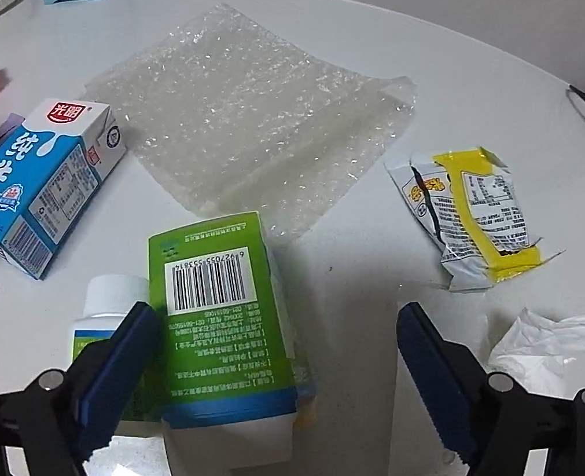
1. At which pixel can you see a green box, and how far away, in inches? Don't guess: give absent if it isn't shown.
(220,319), 4.8 inches
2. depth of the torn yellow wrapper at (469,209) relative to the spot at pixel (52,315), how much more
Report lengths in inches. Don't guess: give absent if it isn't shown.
1.5 inches farther.
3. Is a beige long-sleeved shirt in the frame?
No
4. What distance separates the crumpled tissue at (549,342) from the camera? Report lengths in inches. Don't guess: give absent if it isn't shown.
I'd say 5.3 inches.
